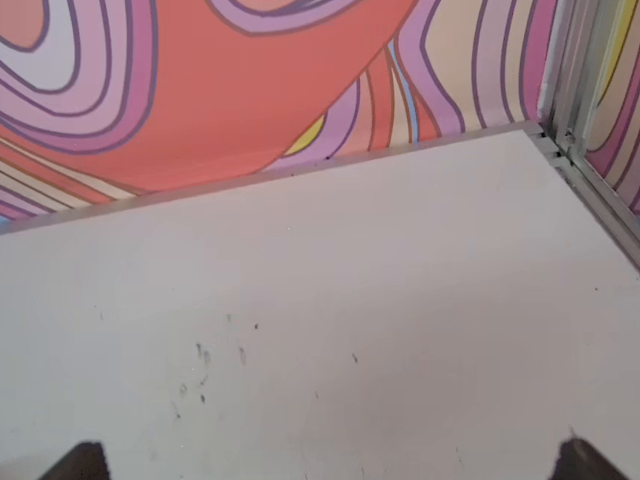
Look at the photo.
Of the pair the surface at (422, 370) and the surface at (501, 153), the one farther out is the surface at (501, 153).
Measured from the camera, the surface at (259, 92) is 0.434 m away.
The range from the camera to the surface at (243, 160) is 0.477 m.
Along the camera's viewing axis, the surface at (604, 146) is 0.455 m out.
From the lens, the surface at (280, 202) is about 0.428 m away.
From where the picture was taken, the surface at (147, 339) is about 0.355 m away.
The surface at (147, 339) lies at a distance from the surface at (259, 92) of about 0.213 m.
